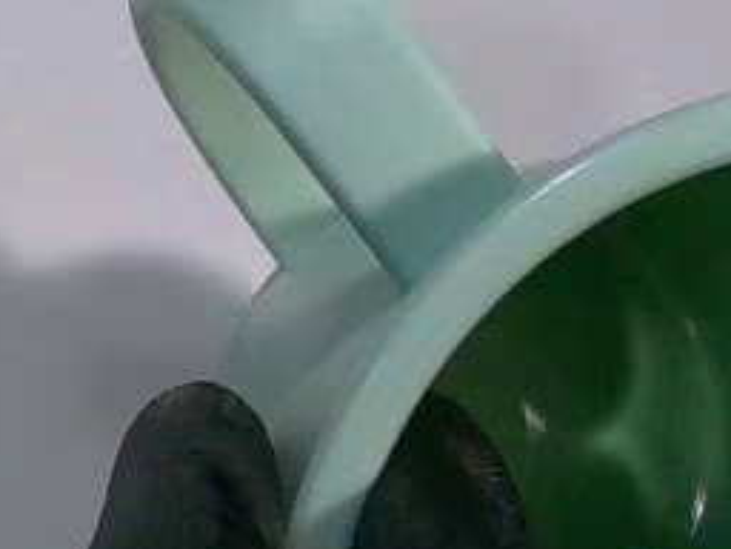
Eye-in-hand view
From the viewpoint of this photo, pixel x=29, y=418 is 16.6 centimetres away.
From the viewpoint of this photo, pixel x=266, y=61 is 8.4 centimetres away.
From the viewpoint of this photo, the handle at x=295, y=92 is 8.3 centimetres away.
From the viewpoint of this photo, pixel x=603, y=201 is 7.9 centimetres away.
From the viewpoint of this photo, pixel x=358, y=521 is 7.5 centimetres away.
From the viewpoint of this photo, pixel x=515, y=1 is 23.0 centimetres away.
